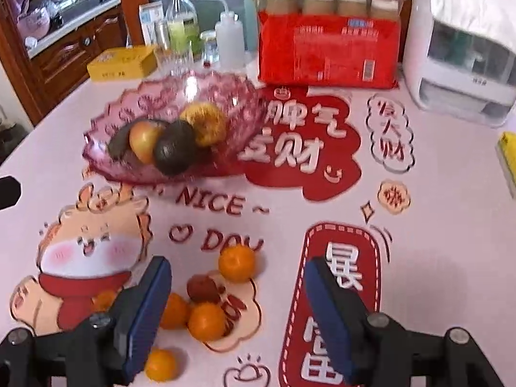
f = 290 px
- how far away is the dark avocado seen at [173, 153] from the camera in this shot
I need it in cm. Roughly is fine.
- 37 cm
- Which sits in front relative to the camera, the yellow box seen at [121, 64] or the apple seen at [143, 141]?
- The apple
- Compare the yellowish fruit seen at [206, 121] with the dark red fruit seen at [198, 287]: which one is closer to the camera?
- The dark red fruit
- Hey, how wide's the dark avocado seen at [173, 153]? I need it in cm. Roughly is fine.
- 7 cm
